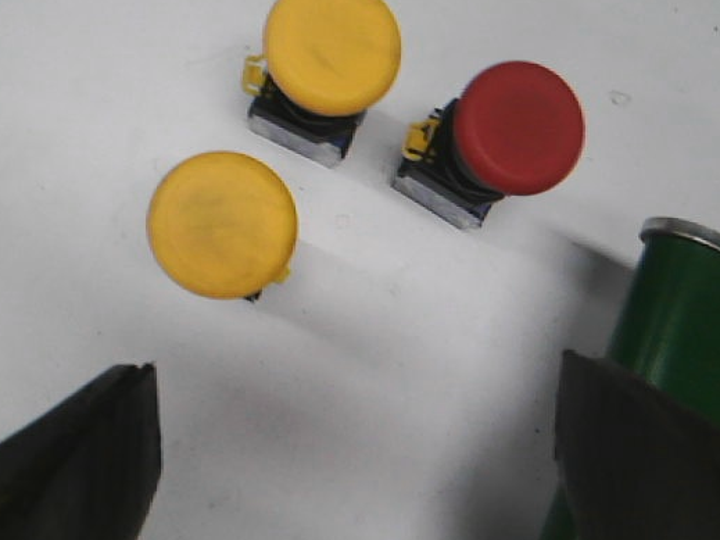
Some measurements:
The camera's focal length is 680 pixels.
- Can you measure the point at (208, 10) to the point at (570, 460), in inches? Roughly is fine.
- 8 in
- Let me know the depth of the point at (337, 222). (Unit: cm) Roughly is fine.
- 26 cm
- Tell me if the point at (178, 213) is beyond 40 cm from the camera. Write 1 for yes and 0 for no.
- 0
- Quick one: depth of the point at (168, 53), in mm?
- 247 mm
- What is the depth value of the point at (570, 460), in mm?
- 115 mm
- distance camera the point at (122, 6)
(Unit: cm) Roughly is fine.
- 25 cm
